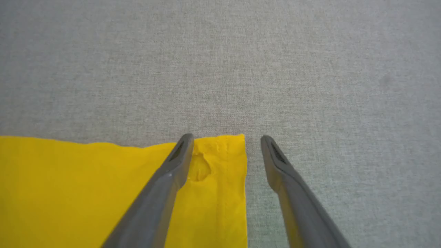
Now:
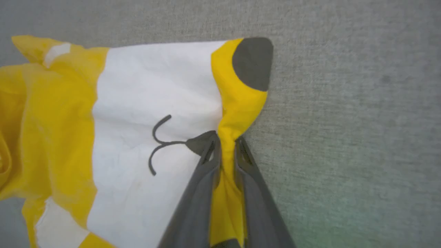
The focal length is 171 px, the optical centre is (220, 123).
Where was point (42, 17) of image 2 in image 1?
out of view
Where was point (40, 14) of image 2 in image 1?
out of view
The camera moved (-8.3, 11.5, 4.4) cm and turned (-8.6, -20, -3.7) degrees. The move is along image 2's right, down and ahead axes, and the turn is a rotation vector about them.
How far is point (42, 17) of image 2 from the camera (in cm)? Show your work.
Match in image 1: out of view, so can't triangulate
Estimated depth ≈ 16.8 cm
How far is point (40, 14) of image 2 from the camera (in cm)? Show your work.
Match in image 1: out of view, so can't triangulate
Estimated depth ≈ 17.1 cm
